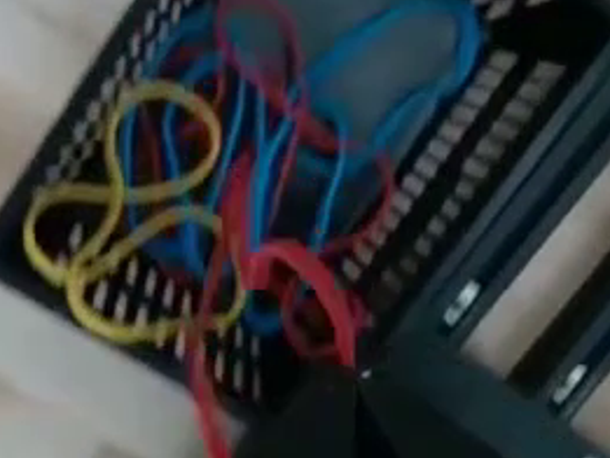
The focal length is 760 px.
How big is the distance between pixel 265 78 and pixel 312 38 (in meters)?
0.021

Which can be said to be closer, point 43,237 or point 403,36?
point 43,237

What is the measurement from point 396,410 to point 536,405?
0.202m

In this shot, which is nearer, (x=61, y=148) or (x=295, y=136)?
(x=61, y=148)

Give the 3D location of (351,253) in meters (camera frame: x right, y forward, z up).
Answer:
(0.016, 0.259, -0.009)

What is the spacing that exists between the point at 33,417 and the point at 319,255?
0.384 feet

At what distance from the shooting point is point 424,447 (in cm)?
7.6

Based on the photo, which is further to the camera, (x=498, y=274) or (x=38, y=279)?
(x=498, y=274)

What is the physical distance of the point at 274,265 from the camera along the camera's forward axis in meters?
0.257

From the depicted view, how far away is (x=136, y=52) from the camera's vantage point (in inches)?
7.87

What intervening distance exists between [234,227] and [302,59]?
0.059 metres

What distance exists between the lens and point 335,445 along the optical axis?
0.249 feet

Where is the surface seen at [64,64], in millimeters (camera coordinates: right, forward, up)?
(-76, 238, 52)

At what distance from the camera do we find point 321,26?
0.817 feet

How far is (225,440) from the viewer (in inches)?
10.61

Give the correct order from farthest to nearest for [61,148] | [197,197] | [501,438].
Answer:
[501,438] → [197,197] → [61,148]

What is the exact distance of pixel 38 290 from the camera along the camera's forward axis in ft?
0.653

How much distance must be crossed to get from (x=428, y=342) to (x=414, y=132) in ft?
0.233

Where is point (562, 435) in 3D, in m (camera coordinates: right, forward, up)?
(0.093, 0.273, -0.075)

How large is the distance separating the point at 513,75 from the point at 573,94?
0.103 ft

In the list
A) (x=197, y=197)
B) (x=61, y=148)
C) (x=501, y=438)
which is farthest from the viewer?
(x=501, y=438)

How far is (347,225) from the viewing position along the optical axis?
0.262 meters

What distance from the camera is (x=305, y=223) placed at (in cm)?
26.0
